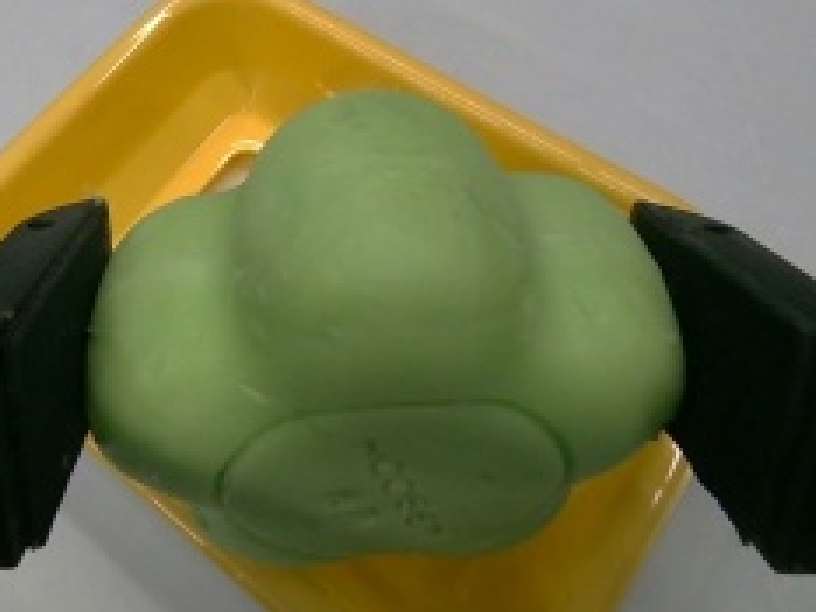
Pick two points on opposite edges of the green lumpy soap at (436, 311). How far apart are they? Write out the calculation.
Real span: about 5.6 cm
Endpoints: (170, 493), (604, 197)
Apparent span = sqrt((604 - 170)^2 + (493 - 197)^2) = 525 px
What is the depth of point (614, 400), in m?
0.07
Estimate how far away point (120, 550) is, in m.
0.15
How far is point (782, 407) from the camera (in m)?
0.07
